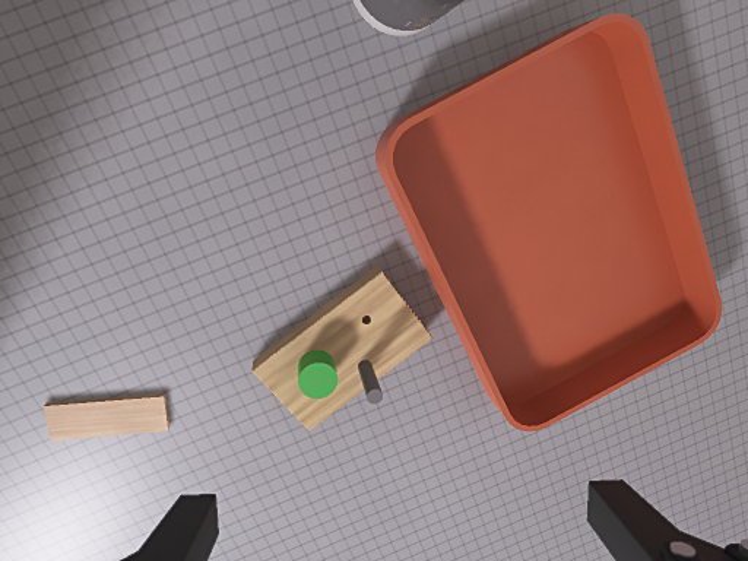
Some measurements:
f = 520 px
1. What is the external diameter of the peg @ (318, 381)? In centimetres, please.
2.2
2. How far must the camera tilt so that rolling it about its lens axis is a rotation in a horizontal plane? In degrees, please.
19
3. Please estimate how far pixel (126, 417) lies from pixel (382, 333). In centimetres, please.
15.9
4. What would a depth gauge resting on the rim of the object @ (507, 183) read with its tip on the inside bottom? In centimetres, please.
2.7
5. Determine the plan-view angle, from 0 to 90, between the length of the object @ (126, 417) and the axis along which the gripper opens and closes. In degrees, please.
1
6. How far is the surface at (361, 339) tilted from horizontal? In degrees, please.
0
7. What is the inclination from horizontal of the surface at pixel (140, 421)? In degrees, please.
0
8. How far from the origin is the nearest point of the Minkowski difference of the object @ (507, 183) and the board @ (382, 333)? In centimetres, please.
1.6
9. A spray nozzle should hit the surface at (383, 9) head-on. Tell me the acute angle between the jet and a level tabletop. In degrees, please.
0
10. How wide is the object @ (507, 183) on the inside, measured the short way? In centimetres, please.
14.5
